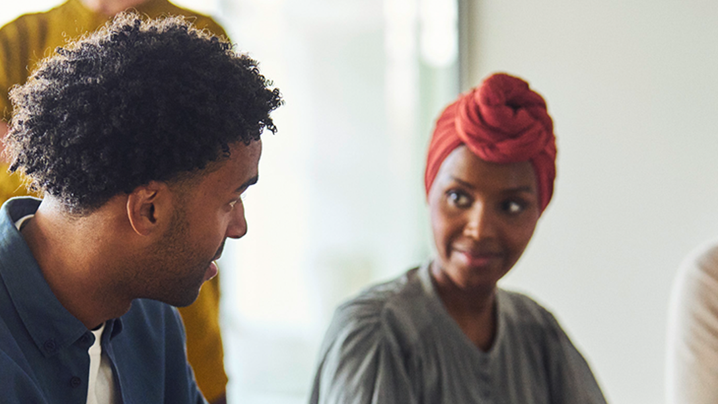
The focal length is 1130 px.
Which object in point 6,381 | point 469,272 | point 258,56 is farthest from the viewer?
point 258,56

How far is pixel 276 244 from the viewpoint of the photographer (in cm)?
645

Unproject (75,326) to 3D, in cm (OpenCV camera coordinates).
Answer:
(-32, 14, 126)

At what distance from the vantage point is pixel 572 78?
488cm

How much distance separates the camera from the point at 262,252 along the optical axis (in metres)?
6.44

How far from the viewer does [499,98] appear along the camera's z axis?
1.80 meters

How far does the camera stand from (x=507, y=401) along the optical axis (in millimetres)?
1839

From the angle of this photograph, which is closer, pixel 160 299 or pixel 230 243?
pixel 160 299

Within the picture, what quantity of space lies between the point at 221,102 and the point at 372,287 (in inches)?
27.5

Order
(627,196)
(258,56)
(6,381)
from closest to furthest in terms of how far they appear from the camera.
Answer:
(6,381) < (627,196) < (258,56)

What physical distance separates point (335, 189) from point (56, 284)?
199 inches

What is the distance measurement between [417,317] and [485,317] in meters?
0.15

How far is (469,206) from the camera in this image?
5.96ft

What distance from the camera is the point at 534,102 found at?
185cm

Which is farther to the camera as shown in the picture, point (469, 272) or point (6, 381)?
point (469, 272)

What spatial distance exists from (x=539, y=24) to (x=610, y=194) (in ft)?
2.62

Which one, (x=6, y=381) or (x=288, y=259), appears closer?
(x=6, y=381)

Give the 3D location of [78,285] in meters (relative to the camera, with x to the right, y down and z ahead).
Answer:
(-0.32, 0.10, 1.28)

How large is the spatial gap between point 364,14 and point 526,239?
15.2 feet

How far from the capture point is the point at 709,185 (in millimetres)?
4518

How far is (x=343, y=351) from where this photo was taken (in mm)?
1759

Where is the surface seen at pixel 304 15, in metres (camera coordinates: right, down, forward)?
(-0.31, -1.06, 6.44)

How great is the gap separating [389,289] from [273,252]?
4647 mm
